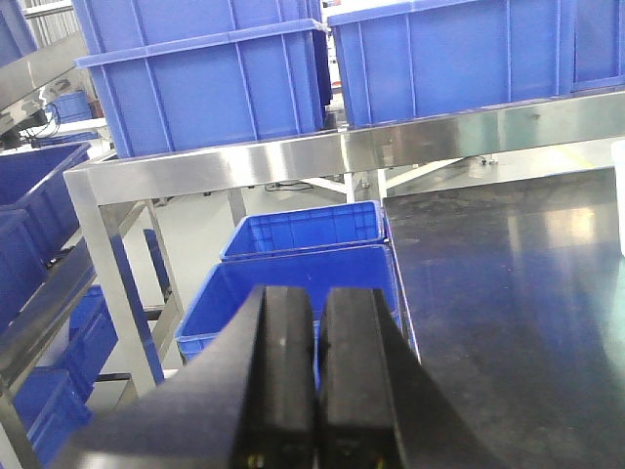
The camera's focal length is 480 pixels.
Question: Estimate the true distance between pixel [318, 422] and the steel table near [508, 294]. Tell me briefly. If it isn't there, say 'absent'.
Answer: That's roughly 37.6cm.

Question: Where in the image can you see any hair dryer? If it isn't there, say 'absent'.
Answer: absent

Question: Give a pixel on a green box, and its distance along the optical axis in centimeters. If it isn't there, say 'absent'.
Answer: absent

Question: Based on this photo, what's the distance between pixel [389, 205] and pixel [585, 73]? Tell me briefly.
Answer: My estimate is 39.9cm.

